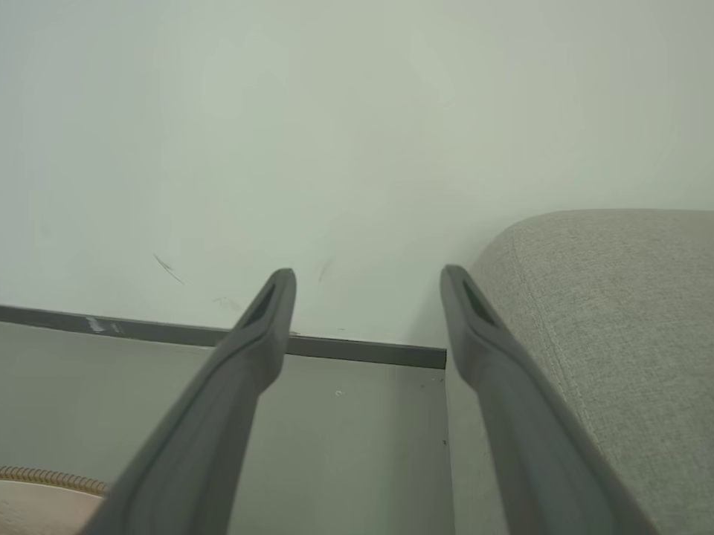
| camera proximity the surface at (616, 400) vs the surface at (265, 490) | The surface at (616, 400) |
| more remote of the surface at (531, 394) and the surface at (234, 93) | The surface at (234, 93) |
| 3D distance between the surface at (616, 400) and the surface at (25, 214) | 749 mm |
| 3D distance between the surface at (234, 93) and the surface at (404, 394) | 474 mm |
